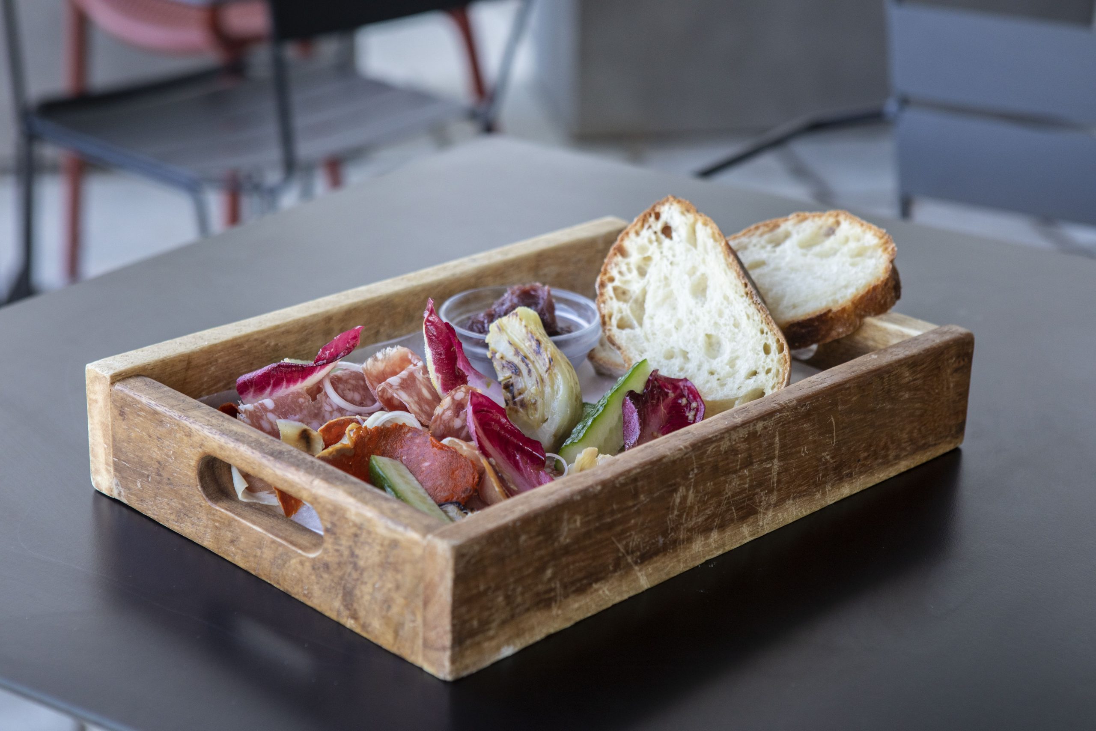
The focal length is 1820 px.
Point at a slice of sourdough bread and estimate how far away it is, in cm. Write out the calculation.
Position in the image: (689, 308)
Opposite edges: (626, 229), (762, 394)
Apparent size = √((762 - 626)² + (394 - 229)²) = 214 px
Real size ≈ 10.8 cm
Depth = focal length · real size / apparent size = 1820 · 10.8 / 214 = 91.9 cm
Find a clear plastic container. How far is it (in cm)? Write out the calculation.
Position in the image: (564, 314)
Opposite edges: (439, 316), (600, 326)
Apparent size = √((600 - 439)² + (326 - 316)²) = 161 px
Real size ≈ 8.4 cm
Depth = focal length · real size / apparent size = 1820 · 8.4 / 161 = 95.0 cm
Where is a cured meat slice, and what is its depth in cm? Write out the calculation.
Position in the image: (412, 455)
Opposite edges: (325, 449), (478, 478)
Apparent size = √((478 - 325)² + (478 - 449)²) = 156 px
Real size ≈ 6.7 cm
Depth = focal length · real size / apparent size = 1820 · 6.7 / 156 = 78.2 cm
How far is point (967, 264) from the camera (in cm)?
120.2
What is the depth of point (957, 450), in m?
0.914
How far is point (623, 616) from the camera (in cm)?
76.1
